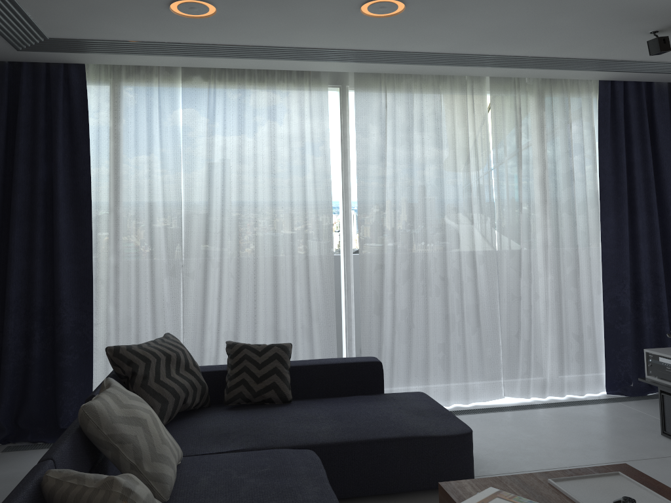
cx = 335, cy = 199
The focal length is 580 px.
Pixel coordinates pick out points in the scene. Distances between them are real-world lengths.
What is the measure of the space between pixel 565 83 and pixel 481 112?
31.3 inches

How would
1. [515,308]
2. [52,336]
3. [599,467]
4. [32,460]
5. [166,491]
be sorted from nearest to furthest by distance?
[166,491]
[599,467]
[32,460]
[52,336]
[515,308]

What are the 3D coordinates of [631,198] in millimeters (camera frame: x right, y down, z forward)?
(2459, -9, 4810)

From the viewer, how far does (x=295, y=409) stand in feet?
10.7

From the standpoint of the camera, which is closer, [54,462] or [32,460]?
[54,462]

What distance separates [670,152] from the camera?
15.9ft

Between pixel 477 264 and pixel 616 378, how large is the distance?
1481 millimetres

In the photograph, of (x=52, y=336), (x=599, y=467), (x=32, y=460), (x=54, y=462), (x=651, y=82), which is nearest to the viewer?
(x=54, y=462)

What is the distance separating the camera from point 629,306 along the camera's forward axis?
4.68m

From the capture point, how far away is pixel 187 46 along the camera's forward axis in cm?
373

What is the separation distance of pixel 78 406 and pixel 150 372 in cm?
125

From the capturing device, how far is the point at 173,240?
4177mm

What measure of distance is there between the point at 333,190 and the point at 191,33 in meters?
1.62

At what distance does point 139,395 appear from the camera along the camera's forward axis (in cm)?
298

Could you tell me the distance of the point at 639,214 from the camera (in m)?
4.76

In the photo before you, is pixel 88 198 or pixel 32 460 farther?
pixel 88 198

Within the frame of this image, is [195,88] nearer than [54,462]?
No

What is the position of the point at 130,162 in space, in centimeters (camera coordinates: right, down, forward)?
(-148, -27, 419)

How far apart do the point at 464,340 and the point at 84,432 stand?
9.89 ft

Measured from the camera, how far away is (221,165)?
427 cm

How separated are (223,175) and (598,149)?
120 inches

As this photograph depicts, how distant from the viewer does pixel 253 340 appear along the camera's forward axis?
4199mm

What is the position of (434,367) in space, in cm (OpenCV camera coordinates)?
(75, 128, 443)
